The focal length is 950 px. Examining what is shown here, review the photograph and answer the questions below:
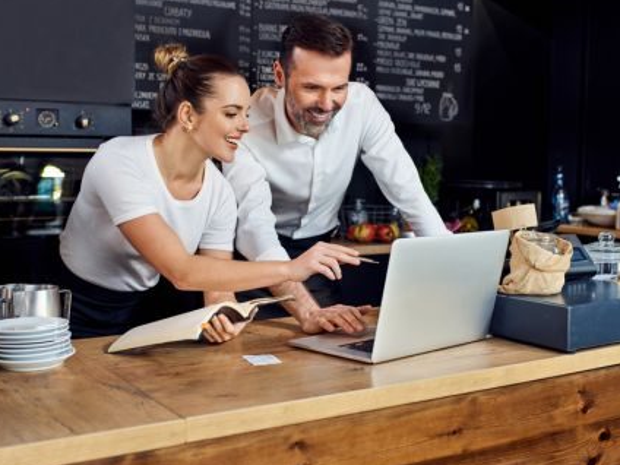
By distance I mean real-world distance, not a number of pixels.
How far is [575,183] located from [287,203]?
2.81 meters

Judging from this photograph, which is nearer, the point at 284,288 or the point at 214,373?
the point at 214,373

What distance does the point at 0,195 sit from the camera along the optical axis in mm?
3768

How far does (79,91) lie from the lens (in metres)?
3.81

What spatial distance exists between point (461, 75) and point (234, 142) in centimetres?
307

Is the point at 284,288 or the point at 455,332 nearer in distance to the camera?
the point at 455,332

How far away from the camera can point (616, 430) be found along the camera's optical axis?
206 cm

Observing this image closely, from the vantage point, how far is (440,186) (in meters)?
5.33

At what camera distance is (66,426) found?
1438mm

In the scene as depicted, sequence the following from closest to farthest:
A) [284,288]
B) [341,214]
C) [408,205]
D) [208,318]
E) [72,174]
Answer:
[208,318] < [284,288] < [408,205] < [72,174] < [341,214]

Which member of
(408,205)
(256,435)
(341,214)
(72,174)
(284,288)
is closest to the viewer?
(256,435)

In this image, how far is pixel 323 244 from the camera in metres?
2.04

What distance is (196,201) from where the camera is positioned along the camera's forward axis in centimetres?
252

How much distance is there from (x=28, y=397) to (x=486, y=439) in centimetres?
85

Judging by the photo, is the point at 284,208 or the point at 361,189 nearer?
the point at 284,208

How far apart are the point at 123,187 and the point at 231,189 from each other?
0.46 meters

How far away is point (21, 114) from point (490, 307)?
2312mm

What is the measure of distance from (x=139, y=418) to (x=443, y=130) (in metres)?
4.21

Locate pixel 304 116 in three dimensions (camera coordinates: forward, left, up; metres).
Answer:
(2.95, 0.02, 0.36)

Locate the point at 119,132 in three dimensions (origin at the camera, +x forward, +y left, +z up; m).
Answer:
(3.90, 0.77, 0.40)

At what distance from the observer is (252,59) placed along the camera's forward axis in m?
4.63

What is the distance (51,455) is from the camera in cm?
136

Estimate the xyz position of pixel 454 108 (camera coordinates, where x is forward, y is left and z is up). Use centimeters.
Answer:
(528, -80, 69)
